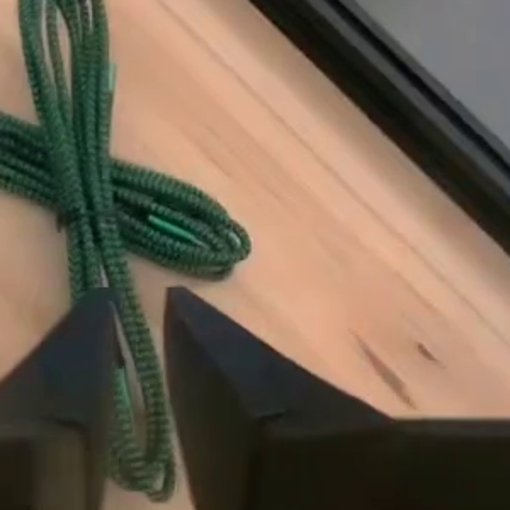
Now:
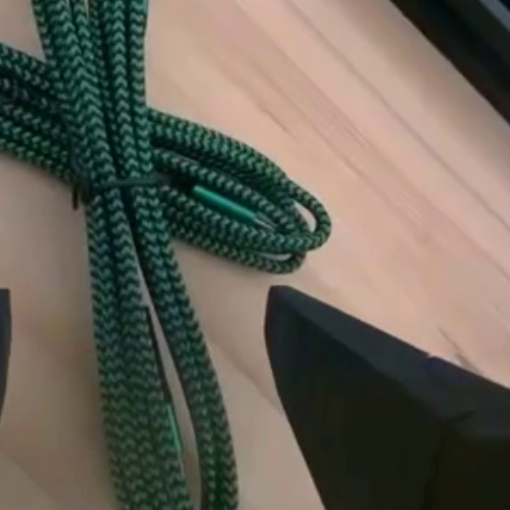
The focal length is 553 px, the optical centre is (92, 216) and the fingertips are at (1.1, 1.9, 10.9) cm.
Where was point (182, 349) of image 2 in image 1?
[130, 330]
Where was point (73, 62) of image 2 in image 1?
[58, 129]
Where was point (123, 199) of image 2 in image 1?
[90, 225]
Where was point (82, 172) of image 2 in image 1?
[63, 205]
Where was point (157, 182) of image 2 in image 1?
[118, 213]
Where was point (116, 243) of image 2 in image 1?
[86, 256]
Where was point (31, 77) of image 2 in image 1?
[29, 139]
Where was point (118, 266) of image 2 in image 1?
[86, 271]
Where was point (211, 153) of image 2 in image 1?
[162, 192]
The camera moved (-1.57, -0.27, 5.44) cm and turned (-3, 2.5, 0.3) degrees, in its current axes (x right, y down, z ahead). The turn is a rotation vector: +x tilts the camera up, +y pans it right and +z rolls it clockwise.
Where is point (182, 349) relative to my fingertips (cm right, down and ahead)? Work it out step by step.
Same point in image 1: (130, 330)
Lens distortion: small
With the camera's turn undone = (130, 330) rotated by (3, -2.5, -0.3) degrees = (106, 300)
Parallax in x = 106 - 182 = -76 px
Pixels from centre = 106 - 92 = 14 px
Depth = (focal length × move right - pixels from centre × move ahead) / parallax = (553 × (-1.57) - 14 × 5.44) / (-76) = (-868.21 - 76.16) / (-76) = -944.37 / (-76) = 12.4 cm
Right of the camera = (x - centre x) × depth / focal length = (182 - 92) × 12.4 / 553 = 2.0 cm
Down from the camera = (y - centre y) × depth / focal length = (349 - 216) × 12.4 / 553 = 3.0 cm
Offset = (right, down, depth) - fingertips = (2.0, 3.0, 12.4) - (1.1, 1.9, 10.9) = (0.9, 1.1, 1.5) cm
Is that point where the fingertips would close? maybe
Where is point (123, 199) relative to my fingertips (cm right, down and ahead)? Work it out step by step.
Same point in image 1: (90, 225)
Lens distortion: small
With the camera's turn undone = (90, 225) rotated by (3, -2.5, -0.3) degrees = (66, 196)
Parallax in x = 66 - 123 = -57 px
Pixels from centre = 66 - 92 = -26 px
Depth = (focal length × move right - pixels from centre × move ahead) / parallax = (553 × (-1.57) - (-26) × 5.44) / (-57) = (-868.21 - (-141.44)) / (-57) = -726.77 / (-57) = 12.8 cm
Right of the camera = (x - centre x) × depth / focal length = (123 - 92) × 12.8 / 553 = 0.7 cm
Down from the camera = (y - centre y) × depth / focal length = (199 - 216) × 12.8 / 553 = -0.4 cm
Offset = (right, down, depth) - fingertips = (0.7, -0.4, 12.8) - (1.1, 1.9, 10.9) = (-0.4, -2.3, 1.9) cm
Is that point where the fingertips would close? no
